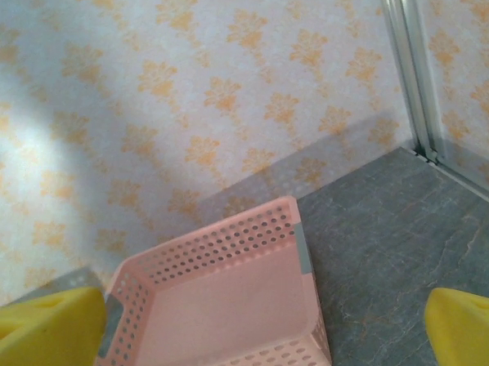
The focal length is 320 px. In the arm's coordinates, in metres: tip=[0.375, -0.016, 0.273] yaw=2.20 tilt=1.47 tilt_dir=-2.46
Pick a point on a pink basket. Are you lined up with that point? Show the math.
Pink basket: at (217, 304)
Spot straight below the gripper: below the image
Offset right in the image: about -0.198 m
Offset up in the image: about 0.229 m
Image right, in the arm's axes = (cos(yaw), sin(yaw)) = (cos(2.20), sin(2.20)) = (-0.589, 0.808)
Image up, in the arm's axes = (-sin(yaw), cos(yaw)) = (-0.808, -0.589)
Move = offset right * image right + offset up * image up = -0.198 * (-0.589, 0.808) + 0.229 * (-0.808, -0.589) = (-0.068, -0.295) m
New position = tip + move = (0.375, -0.016) + (-0.068, -0.295) = (0.307, -0.311) m
Distance to move = sqrt((-0.068)^2 + (-0.295)^2) = 0.303 m
Lined up (within 0.02 m)? 0.303 >= 0.02, so no
